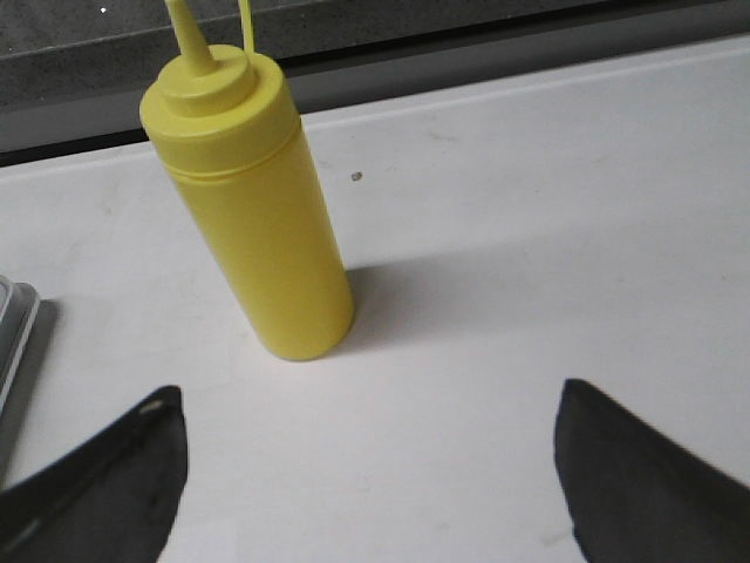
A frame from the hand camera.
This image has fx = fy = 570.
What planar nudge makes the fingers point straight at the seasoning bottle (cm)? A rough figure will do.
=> 5cm to the left and 1cm up, roughly.
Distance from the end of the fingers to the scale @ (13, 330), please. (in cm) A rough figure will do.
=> Looks like 33cm.
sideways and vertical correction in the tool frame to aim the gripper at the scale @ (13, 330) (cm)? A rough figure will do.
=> Shift 22cm to the left and 9cm down.
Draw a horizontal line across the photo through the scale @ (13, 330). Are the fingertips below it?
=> Yes.
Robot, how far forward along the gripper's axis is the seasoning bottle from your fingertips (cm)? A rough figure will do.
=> The seasoning bottle: 13cm.
